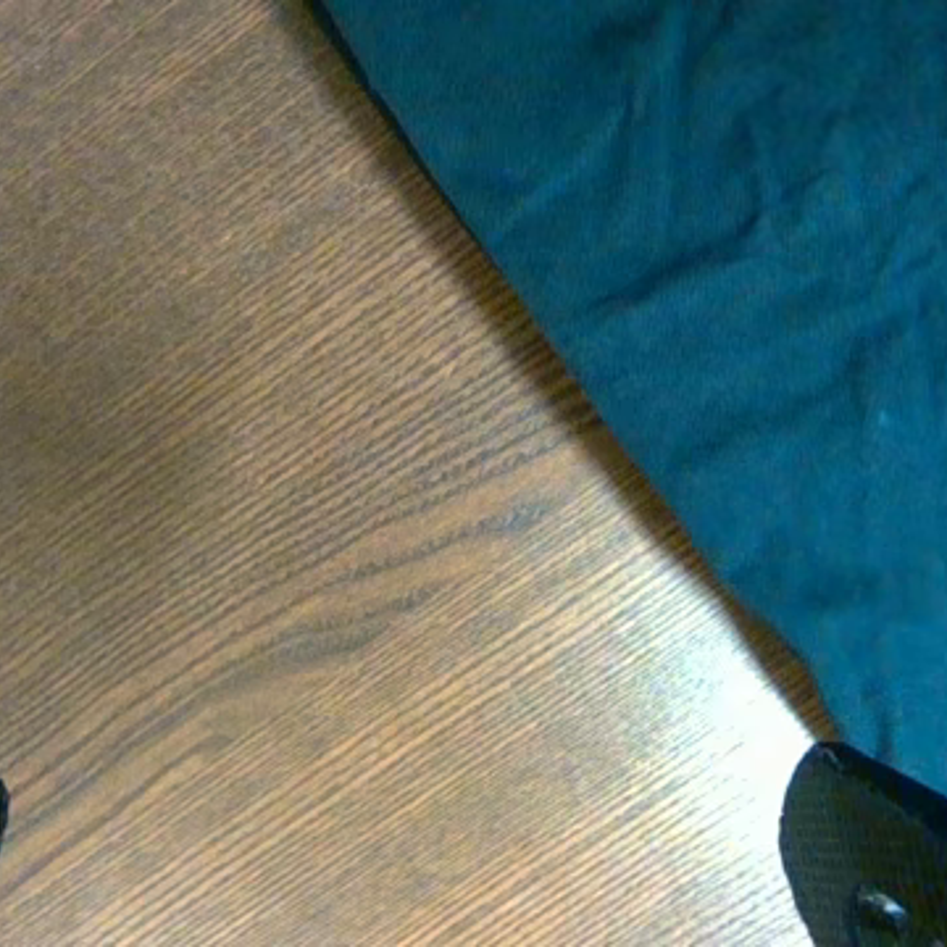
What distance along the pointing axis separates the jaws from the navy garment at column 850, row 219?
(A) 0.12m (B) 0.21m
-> A
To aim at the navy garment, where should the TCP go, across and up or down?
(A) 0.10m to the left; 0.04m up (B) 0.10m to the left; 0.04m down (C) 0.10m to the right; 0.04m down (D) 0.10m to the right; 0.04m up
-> D
